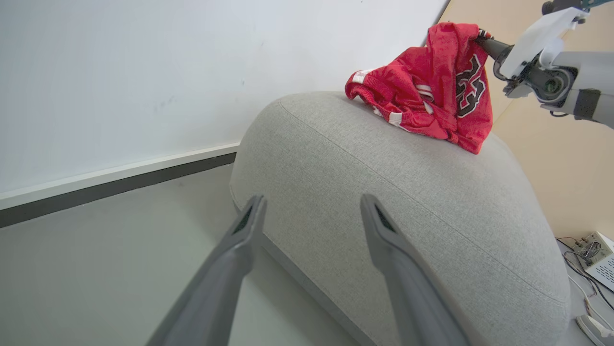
Please report the distance between the lens and the clothing near (x=422, y=95).
41.2 cm

Please report the distance between the lens and the spot at (x=277, y=24).
56.6 cm

Please report the distance between the lens and the spot at (x=427, y=79).
39.2 cm

Please report the distance between the lens and the spot at (x=392, y=268).
7.2 cm

Please report the distance between the lens and the spot at (x=535, y=118).
119.9 cm

Please report the distance between the lens and the spot at (x=123, y=288).
37.9 cm

I'm trying to figure out if the spot at (x=81, y=47) or the spot at (x=106, y=111) is closer to the camera. Which?
the spot at (x=81, y=47)

